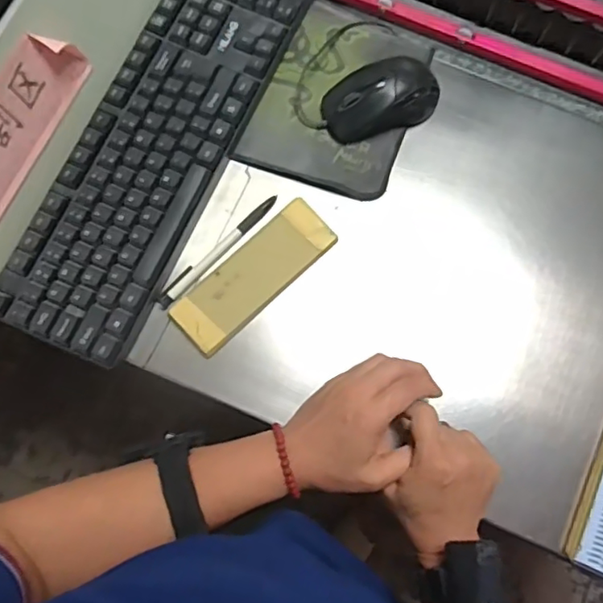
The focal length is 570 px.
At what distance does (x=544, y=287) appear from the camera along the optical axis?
0.503m

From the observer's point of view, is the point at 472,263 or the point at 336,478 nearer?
the point at 336,478

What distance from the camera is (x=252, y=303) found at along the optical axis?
0.490 metres

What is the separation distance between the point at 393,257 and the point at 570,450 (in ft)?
0.726

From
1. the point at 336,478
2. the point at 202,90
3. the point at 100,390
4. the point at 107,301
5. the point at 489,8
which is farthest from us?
the point at 100,390

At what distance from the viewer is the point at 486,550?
37.6cm

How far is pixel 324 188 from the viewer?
0.525 metres

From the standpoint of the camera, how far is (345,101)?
20.39 inches

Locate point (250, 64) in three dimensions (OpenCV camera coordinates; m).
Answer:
(-0.047, -0.218, 0.535)

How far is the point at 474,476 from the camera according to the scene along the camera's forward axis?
16.21 inches

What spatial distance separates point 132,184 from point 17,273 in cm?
12.1

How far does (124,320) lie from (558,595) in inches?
49.60

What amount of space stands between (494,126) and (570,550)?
0.375 meters

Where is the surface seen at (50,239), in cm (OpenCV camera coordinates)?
(-21.1, -5.2, 48.7)

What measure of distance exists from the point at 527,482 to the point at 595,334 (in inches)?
5.53

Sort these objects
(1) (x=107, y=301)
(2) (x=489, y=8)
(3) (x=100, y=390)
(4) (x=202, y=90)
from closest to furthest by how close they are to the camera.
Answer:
(1) (x=107, y=301) < (4) (x=202, y=90) < (2) (x=489, y=8) < (3) (x=100, y=390)

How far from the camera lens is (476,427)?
47.7cm

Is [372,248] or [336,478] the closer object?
[336,478]

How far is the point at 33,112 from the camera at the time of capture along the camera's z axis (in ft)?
1.553

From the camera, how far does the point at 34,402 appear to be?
140.1 centimetres

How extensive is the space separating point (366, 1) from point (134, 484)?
0.592 meters

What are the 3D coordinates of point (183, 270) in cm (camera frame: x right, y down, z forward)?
(-10.3, -2.7, 50.4)

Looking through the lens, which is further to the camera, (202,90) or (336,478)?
(202,90)
